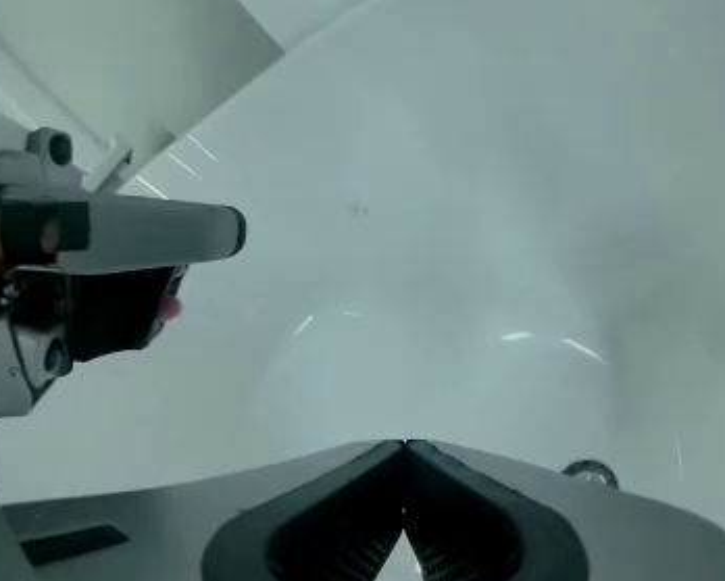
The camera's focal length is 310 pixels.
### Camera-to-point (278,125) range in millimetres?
Approx. 370 mm

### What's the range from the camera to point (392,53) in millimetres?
Approx. 235 mm

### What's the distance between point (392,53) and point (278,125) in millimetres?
Approx. 188 mm

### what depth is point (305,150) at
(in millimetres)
Approx. 375 mm

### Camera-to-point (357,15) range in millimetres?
Approx. 232 mm

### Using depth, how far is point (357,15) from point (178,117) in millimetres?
Approx. 889 mm

